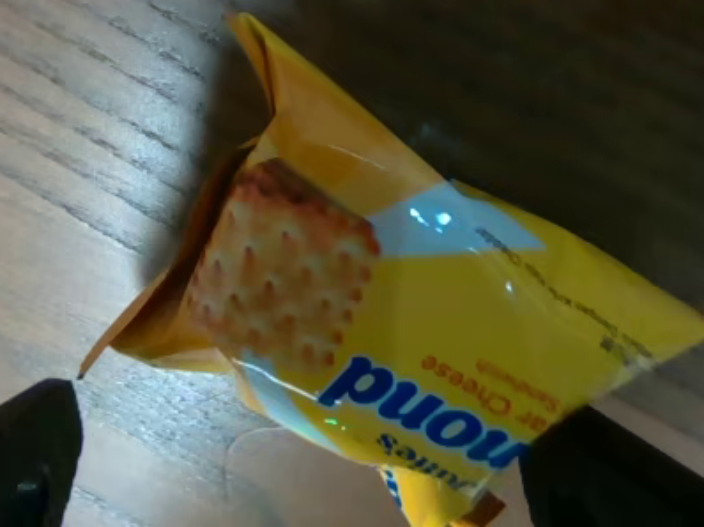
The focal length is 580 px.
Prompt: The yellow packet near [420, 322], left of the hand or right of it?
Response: right

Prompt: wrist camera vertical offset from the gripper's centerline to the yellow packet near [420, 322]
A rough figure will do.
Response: 30 mm up

